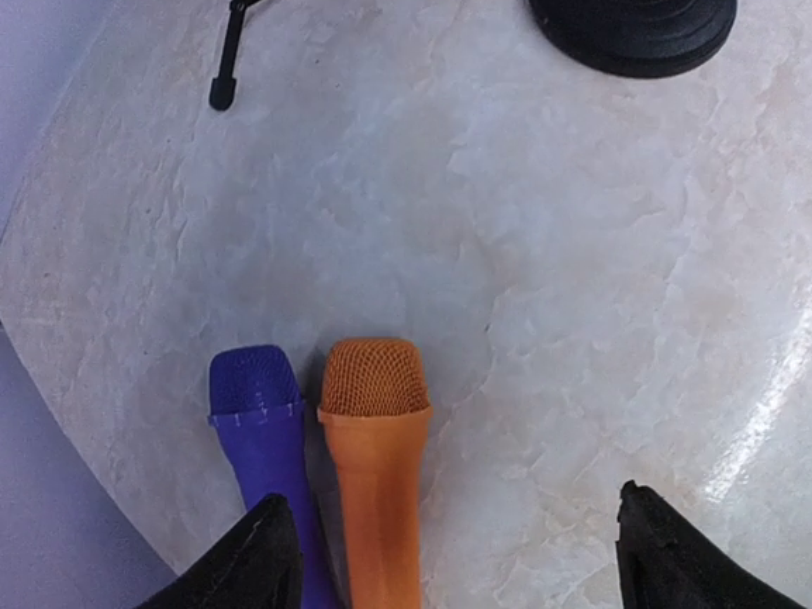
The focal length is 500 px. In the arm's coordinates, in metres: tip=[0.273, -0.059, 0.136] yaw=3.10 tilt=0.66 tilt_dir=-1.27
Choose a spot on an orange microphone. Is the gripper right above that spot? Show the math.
Orange microphone: pixel (373, 411)
Going straight down, the gripper lands at: (528, 425)
Offset right in the picture ≈ -0.056 m
Offset up in the picture ≈ 0.012 m
Picture right, in the arm's axes = (cos(yaw), sin(yaw)) = (cos(3.10), sin(3.10)) = (-0.999, 0.042)
Picture up, in the arm's axes = (-sin(yaw), cos(yaw)) = (-0.042, -0.999)
Move = offset right · picture right + offset up · picture up = -0.056 · (-0.999, 0.042) + 0.012 · (-0.042, -0.999) = (0.055, -0.014) m
Goal = tip + move = (0.273, -0.059) + (0.055, -0.014) = (0.328, -0.073) m
Distance to move = √(0.055² + (-0.014)²) = 0.057 m
Lined up (within 0.02 m)? 0.057 ≥ 0.02, so no
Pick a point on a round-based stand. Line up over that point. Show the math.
Round-based stand: pixel (636, 4)
Going straight down, the gripper lands at: (528, 425)
Offset right in the picture ≈ 0.069 m
Offset up in the picture ≈ 0.198 m
Picture right, in the arm's axes = (cos(yaw), sin(yaw)) = (cos(3.10), sin(3.10)) = (-0.999, 0.042)
Picture up, in the arm's axes = (-sin(yaw), cos(yaw)) = (-0.042, -0.999)
Move = offset right · picture right + offset up · picture up = 0.069 · (-0.999, 0.042) + 0.198 · (-0.042, -0.999) = (-0.077, -0.195) m
Goal = tip + move = (0.273, -0.059) + (-0.077, -0.195) = (0.196, -0.254) m
Distance to move = √((-0.077)² + (-0.195)²) = 0.210 m
Lined up already (within 0.02 m)? 0.210 ≥ 0.02, so no
